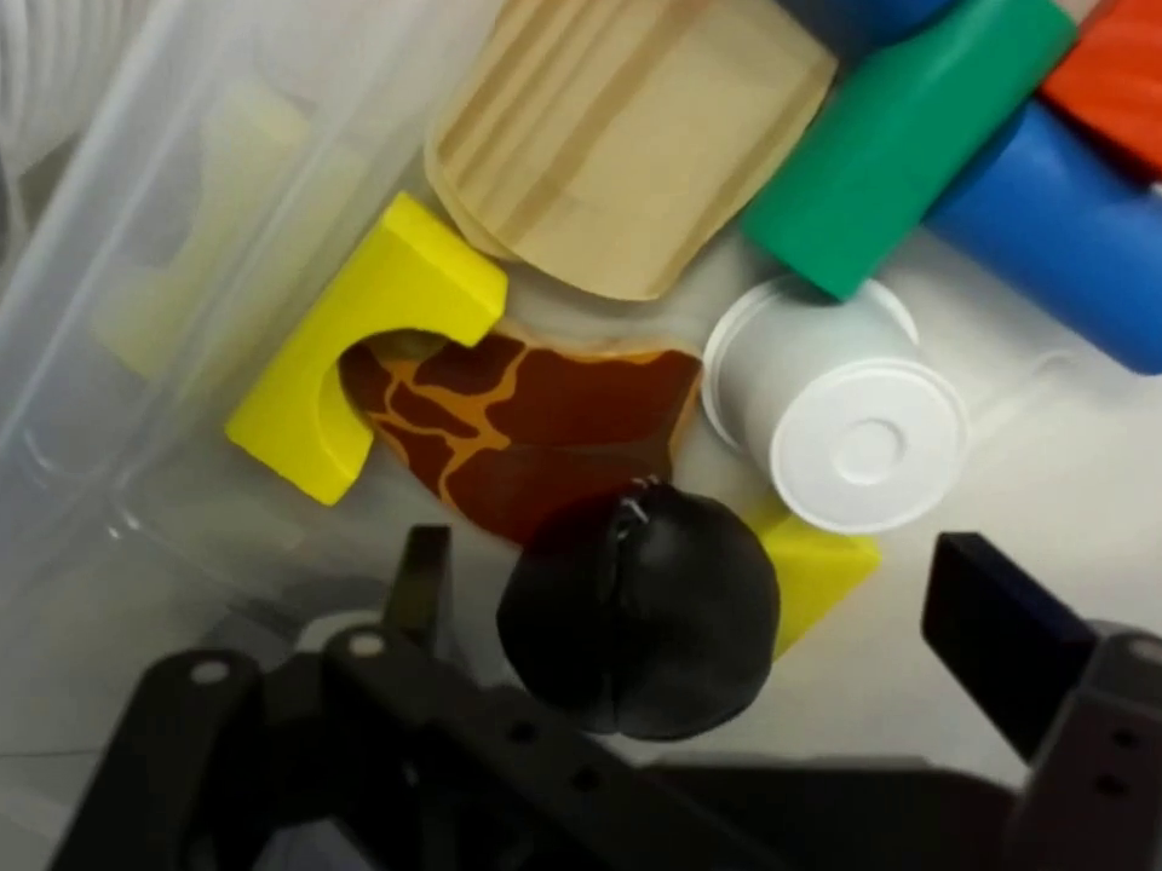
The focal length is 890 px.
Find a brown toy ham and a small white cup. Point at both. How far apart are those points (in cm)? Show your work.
Brown toy ham: pixel (524, 425), depth ≈ 20.3 cm
Small white cup: pixel (830, 403), depth ≈ 17.1 cm
Difference across the image ≈ 5.8 cm
Depth difference = 20.3 − 17.1 = 3.2 cm
Distance = √(difference across the image² + depth difference²) = √(5.8² + 3.2²) = 6.6 cm
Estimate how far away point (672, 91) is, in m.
0.18
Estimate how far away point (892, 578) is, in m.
0.25
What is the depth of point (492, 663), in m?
0.26
